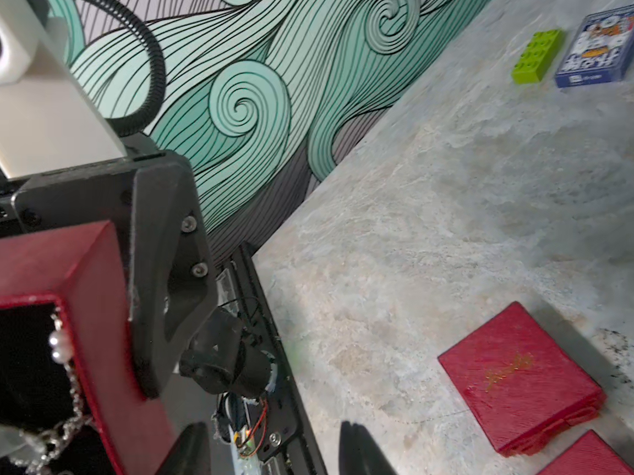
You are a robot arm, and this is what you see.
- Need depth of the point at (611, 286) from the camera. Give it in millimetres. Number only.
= 353
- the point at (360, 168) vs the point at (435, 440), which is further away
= point at (360, 168)
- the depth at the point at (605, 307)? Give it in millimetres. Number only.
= 347
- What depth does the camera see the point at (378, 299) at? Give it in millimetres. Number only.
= 486
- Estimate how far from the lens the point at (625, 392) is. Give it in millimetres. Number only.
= 311
